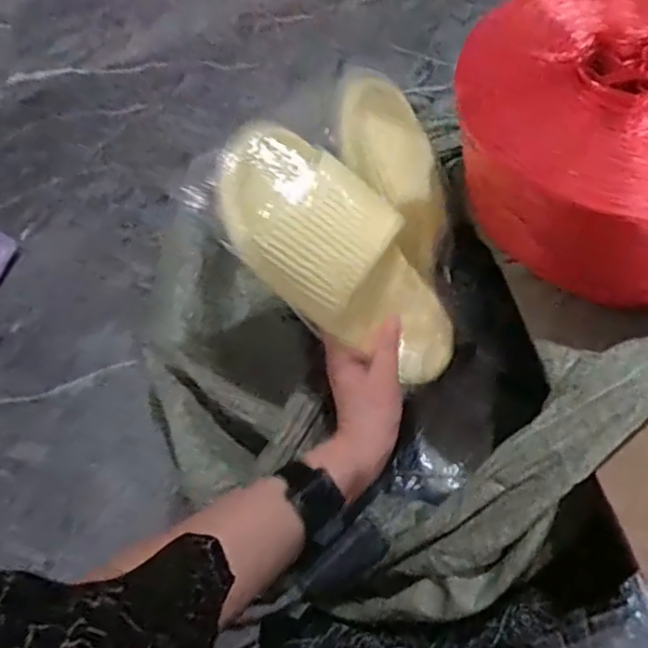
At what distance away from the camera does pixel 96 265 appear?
1573 mm

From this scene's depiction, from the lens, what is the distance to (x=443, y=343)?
58.0cm

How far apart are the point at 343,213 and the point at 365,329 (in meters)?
0.110

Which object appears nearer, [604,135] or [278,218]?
[604,135]

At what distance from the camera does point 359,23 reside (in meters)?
1.803

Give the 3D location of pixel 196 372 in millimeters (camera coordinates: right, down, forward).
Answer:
(-114, 43, 650)

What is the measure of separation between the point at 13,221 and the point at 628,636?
1.567 metres

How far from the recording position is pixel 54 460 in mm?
1442

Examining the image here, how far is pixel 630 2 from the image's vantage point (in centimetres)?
46.1

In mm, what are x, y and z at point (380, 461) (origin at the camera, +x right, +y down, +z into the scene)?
(53, 112, 534)

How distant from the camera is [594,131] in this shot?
0.422 meters

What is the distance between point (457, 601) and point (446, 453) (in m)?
0.228

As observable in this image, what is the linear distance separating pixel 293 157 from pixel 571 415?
0.281 meters

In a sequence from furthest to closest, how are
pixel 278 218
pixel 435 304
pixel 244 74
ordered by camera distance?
pixel 244 74, pixel 435 304, pixel 278 218

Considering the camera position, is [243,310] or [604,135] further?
[243,310]

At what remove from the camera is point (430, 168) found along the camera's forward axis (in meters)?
0.591

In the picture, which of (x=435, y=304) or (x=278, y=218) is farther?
(x=435, y=304)

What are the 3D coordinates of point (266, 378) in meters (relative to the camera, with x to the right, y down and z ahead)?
(-0.049, 0.050, 0.648)

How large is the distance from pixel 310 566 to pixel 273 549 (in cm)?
3.5

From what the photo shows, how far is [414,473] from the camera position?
0.680 metres

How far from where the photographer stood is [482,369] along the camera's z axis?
0.689 m

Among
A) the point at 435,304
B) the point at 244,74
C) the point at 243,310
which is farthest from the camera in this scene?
the point at 244,74

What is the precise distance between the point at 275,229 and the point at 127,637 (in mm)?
300
